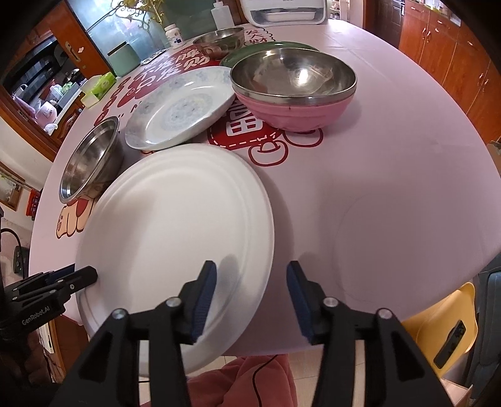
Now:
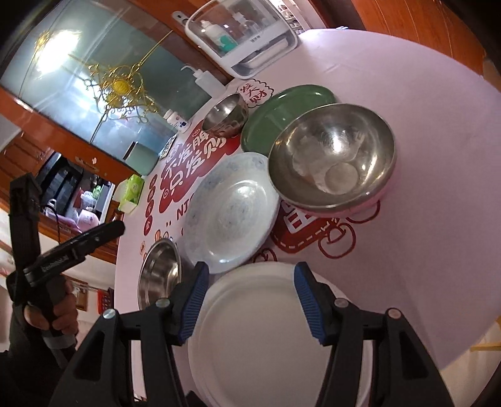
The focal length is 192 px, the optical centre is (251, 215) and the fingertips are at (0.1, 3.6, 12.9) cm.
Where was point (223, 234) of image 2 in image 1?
[165, 124]
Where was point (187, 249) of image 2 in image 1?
[126, 130]
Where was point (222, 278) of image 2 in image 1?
[147, 158]
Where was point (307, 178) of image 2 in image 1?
[262, 87]
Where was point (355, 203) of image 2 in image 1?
[297, 102]
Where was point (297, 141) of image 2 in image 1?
[270, 62]
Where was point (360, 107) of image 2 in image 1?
[339, 60]
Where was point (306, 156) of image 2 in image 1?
[270, 74]
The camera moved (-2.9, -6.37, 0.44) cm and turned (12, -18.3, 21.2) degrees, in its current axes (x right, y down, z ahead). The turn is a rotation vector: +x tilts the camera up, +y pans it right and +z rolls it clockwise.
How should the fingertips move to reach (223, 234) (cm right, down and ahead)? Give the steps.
In image 1: (165, 124)
Lens distortion: too large to triangulate
Depth ≈ 27.1 cm
Right of the camera = (x - centre x) * depth / focal length = (223 - 251) * 27.1 / 192 = -4.0 cm
Down from the camera = (y - centre y) * depth / focal length = (234 - 215) * 27.1 / 192 = 2.7 cm
From the fingertips = (right, down, depth) - fingertips = (-4.0, 2.7, 27.1) - (0.1, 3.6, 12.9) = (-4.1, -0.9, 14.2) cm
Would the fingertips close on that exact spot? no
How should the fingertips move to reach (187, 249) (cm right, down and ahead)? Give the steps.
In image 1: (126, 130)
Lens distortion: too large to triangulate
Depth ≈ 27.5 cm
Right of the camera ≈ -9.7 cm
Down from the camera ≈ 5.0 cm
From the fingertips = (right, down, depth) - fingertips = (-9.7, 5.0, 27.5) - (0.1, 3.6, 12.9) = (-9.8, 1.4, 14.6) cm
Would the fingertips close on that exact spot? no
